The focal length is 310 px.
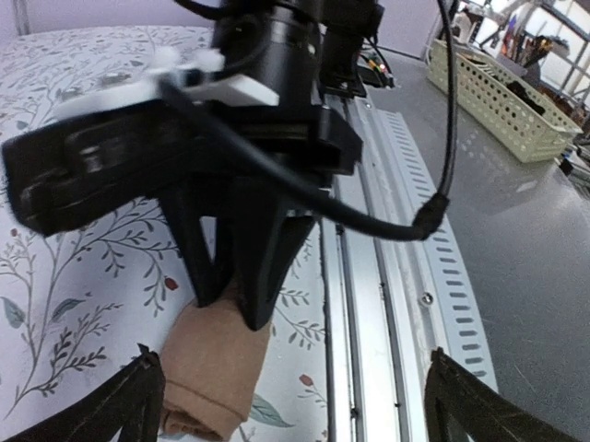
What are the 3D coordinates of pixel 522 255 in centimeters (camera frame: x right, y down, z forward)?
(24.0, 4.1, 26.6)

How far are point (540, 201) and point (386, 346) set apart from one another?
34.7 cm

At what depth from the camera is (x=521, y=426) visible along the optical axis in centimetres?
4.6

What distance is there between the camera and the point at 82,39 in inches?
18.01

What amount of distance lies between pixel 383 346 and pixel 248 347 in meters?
0.098

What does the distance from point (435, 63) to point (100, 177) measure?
2.051 ft

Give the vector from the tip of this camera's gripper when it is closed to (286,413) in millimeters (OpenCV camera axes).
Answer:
(-4, 58, 57)

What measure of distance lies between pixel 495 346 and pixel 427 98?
16.48 inches

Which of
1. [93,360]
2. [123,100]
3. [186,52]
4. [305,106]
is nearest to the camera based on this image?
[123,100]

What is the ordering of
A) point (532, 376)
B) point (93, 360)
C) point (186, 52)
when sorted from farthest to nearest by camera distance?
point (186, 52)
point (532, 376)
point (93, 360)

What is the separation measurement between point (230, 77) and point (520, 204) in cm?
39.0

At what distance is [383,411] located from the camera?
158 millimetres

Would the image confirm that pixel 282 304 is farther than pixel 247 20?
Yes

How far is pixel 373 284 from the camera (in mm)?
218

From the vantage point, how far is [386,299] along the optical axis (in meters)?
0.215

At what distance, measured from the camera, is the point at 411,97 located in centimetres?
45.9

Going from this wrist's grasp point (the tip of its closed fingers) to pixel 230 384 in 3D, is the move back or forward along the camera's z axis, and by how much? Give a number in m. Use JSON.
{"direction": "forward", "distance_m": 0.027}

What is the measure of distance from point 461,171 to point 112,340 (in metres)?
0.385

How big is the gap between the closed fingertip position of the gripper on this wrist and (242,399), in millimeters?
45

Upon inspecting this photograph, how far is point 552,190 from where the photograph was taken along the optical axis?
0.381m

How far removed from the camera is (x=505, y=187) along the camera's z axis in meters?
0.344

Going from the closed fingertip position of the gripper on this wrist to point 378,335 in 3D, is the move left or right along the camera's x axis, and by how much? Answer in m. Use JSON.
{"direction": "right", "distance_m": 0.057}

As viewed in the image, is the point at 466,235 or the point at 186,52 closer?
the point at 466,235

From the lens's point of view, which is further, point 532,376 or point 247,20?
point 532,376

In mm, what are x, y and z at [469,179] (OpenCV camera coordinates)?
(213, -45, 335)

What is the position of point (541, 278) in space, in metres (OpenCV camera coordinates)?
(0.258, 0.064, 0.251)

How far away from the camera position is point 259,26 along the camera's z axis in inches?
4.65
